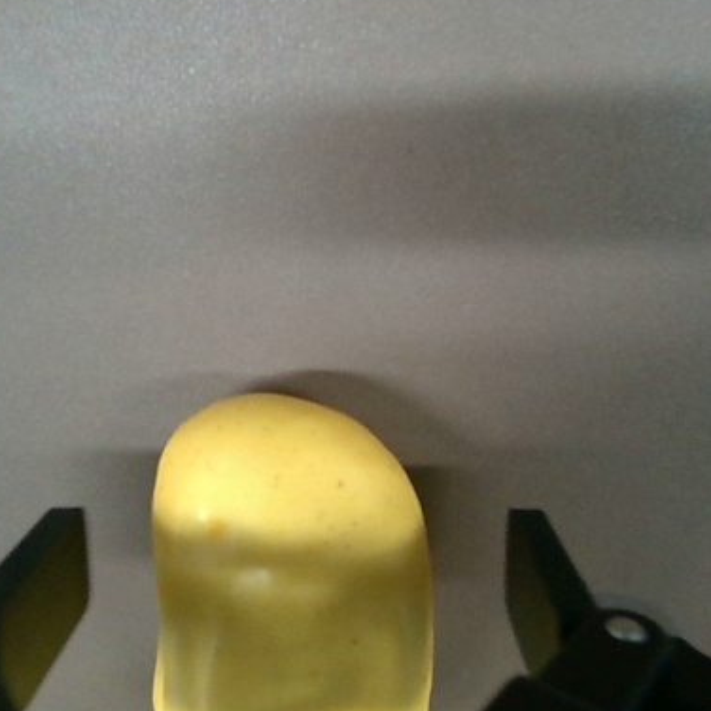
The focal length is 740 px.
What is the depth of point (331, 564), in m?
0.137
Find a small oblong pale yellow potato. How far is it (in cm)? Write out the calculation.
Pixel: (290, 534)
Endpoints: (156, 560), (428, 560)
Span in the image = 428 - 156 = 272 px
Actual span ≈ 5.5 cm
Distance from the camera = focal length * actual span / span in the image = 740 * 5.5 / 272 = 15.0 cm
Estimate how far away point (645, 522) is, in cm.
16.1
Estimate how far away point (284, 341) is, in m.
0.162
